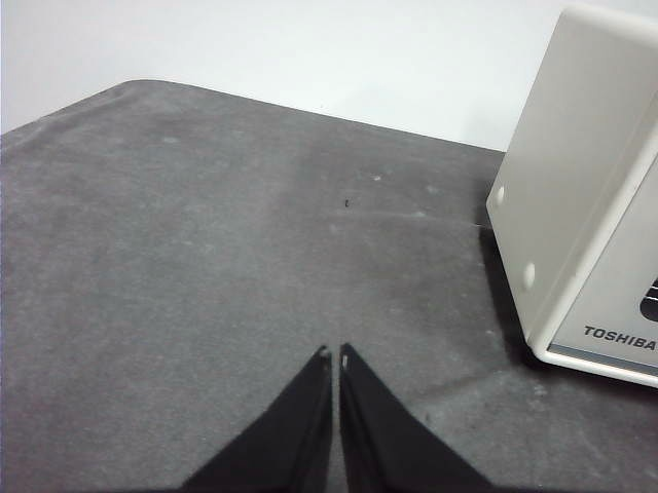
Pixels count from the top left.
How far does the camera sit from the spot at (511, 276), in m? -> 0.35 metres.
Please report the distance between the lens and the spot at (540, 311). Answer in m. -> 0.28 metres.
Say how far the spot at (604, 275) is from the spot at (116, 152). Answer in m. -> 0.45 metres.
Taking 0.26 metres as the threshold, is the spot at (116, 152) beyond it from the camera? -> Yes.
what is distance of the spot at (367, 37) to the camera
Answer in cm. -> 66 centimetres.
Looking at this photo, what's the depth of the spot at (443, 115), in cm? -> 71 centimetres.
